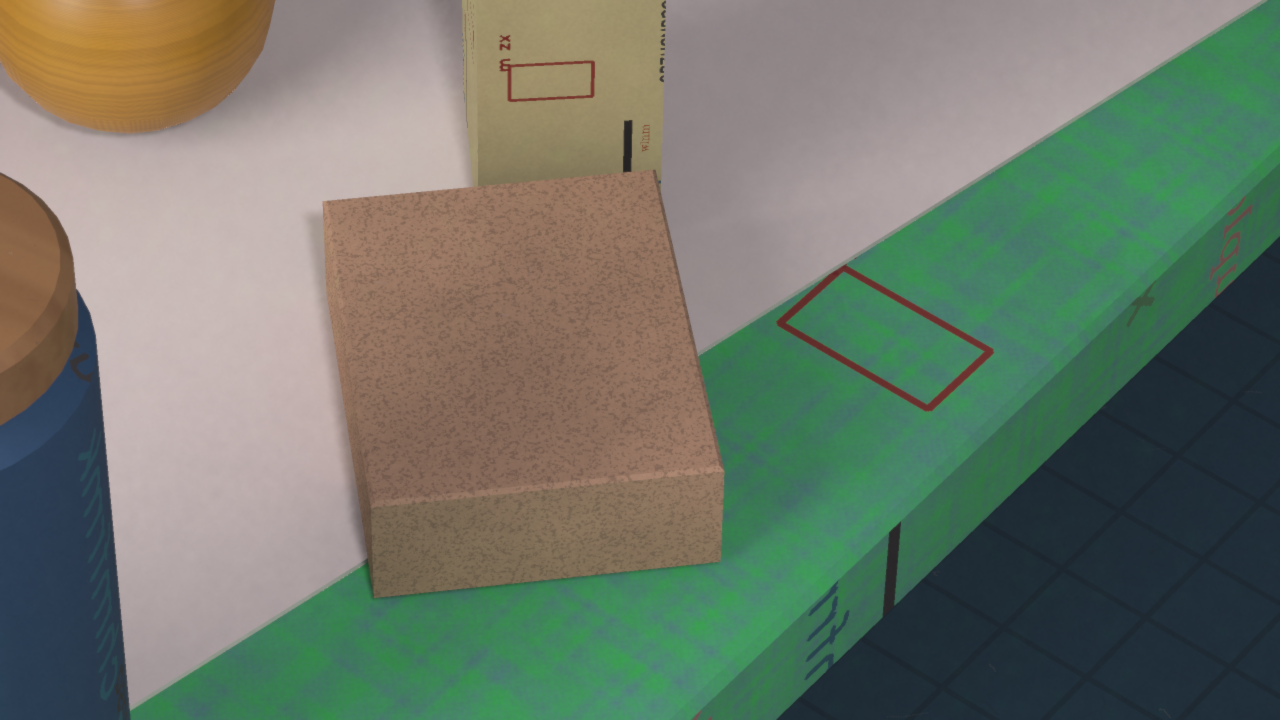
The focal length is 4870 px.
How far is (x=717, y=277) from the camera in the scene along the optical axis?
3.202 feet

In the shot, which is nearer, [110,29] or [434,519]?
[434,519]

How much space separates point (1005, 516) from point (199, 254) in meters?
1.21

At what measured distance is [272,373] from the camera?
3.134 feet

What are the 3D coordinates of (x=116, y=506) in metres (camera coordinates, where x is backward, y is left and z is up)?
(-0.930, 0.100, -0.028)

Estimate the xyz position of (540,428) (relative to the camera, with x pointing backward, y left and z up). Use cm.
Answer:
(-90.9, 1.9, -1.3)

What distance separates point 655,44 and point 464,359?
2.98 inches

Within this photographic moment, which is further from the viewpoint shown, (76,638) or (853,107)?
(853,107)

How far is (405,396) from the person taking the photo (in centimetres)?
91.4

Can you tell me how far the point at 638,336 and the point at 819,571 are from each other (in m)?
0.06

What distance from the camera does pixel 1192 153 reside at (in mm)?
1005

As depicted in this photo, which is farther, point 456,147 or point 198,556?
point 456,147

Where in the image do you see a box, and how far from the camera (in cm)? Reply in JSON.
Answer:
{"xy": [520, 384], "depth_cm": 91.7}

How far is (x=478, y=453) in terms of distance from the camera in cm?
90.4

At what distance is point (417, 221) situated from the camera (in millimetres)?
947

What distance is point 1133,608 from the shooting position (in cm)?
211.7

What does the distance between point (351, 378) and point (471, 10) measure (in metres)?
0.08

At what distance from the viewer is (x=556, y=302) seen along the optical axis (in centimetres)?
93.2
